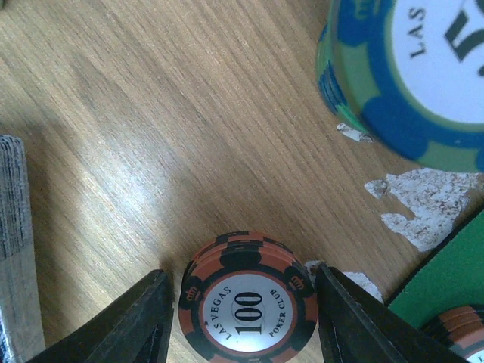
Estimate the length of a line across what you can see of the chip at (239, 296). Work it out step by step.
Actual size ≈ 3.7 cm
Edges: (181, 296), (315, 298)
Apparent size = sqrt((315 - 181)^2 + (298 - 296)^2) = 134 px
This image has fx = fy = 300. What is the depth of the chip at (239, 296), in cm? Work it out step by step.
Depth = focal length * actual size / apparent size = 300 * 3.7 / 134 = 8.3 cm
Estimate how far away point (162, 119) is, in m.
0.09
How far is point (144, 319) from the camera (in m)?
0.07
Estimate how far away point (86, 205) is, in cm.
9.0
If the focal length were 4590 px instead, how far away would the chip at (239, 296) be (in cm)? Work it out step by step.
Depth = focal length * actual size / apparent size = 4590 * 3.7 / 134 = 126.7 cm
